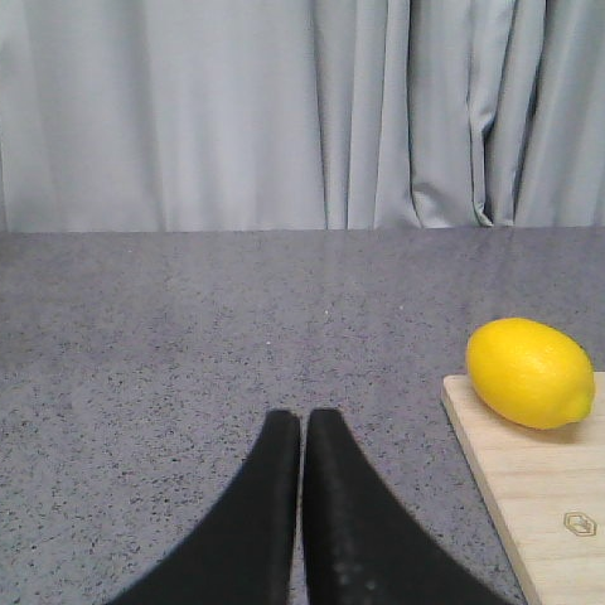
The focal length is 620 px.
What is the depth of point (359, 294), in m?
0.624
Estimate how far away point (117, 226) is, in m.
0.757
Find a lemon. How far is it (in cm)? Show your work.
Pixel: (530, 372)
Endpoints: (531, 320), (531, 427)
Size in the image = 427 - 320 = 107 px
True size ≈ 6.9 cm
Distance from the camera = focal length * true size / size in the image = 620 * 6.9 / 107 = 40.0 cm
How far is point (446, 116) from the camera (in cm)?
70.4
